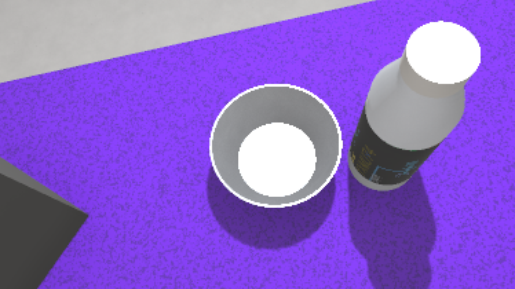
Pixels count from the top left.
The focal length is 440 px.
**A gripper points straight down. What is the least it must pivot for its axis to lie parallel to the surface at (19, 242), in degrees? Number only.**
0

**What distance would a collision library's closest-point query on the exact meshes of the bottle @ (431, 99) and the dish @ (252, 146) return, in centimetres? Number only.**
0.8

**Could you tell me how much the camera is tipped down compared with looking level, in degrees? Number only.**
69

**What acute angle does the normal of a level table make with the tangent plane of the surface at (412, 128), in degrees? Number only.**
21

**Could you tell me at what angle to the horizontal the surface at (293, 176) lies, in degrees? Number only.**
0

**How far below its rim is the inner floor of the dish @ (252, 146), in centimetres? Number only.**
3.2

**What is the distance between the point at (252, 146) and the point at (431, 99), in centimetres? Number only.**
14.8

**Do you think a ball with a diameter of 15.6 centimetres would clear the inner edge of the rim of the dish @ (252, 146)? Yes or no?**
no

